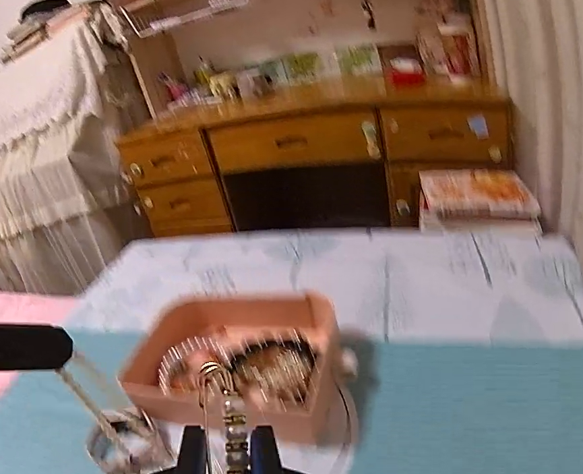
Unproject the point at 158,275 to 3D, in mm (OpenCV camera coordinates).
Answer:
(-185, 51, 554)

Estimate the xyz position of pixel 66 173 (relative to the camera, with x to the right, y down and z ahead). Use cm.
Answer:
(-76.3, -25.5, 127.7)

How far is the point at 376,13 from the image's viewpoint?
52.35 inches

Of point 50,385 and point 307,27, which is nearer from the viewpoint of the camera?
point 50,385

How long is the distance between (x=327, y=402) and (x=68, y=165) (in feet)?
4.244

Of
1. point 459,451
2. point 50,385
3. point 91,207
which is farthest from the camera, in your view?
point 91,207

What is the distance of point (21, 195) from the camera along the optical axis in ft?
4.544

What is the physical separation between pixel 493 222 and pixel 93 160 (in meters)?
1.239

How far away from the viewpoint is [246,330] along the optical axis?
410 millimetres

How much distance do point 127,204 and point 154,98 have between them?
1.390ft

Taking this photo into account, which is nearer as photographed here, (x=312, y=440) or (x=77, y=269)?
(x=312, y=440)

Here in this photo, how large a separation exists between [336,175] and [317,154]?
0.322 metres

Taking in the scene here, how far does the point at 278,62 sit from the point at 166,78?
43.2cm

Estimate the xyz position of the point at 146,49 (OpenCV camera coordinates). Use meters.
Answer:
(-0.513, -0.751, 1.411)

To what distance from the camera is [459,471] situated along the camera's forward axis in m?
0.237

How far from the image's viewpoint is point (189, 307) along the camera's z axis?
409mm

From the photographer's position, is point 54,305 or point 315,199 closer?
point 54,305

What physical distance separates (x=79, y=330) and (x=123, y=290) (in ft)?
0.287

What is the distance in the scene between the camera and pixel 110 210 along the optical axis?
138.8 cm

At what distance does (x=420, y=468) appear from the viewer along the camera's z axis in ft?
0.812

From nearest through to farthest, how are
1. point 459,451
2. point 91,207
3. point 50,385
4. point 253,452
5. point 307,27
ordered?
1. point 253,452
2. point 459,451
3. point 50,385
4. point 91,207
5. point 307,27

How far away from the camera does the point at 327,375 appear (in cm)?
30.4

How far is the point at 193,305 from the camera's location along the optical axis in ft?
1.344
